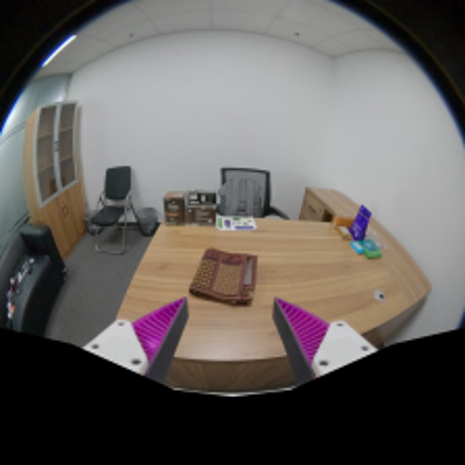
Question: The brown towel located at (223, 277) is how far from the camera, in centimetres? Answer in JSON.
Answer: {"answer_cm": 55.7}

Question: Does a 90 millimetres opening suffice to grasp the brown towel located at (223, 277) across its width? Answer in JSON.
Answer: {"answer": false}

